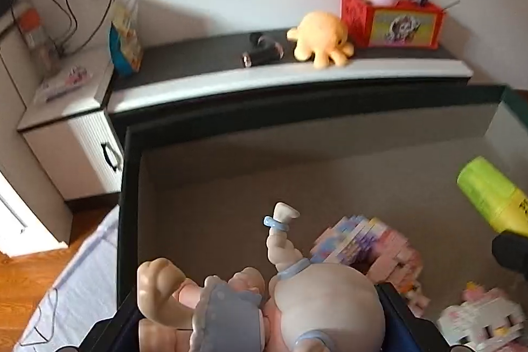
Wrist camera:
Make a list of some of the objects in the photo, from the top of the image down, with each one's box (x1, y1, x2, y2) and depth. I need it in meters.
- orange octopus plush: [287, 11, 354, 68]; 0.857 m
- white drawer cabinet: [18, 49, 123, 200]; 0.828 m
- pink block toy: [310, 216, 429, 316]; 0.150 m

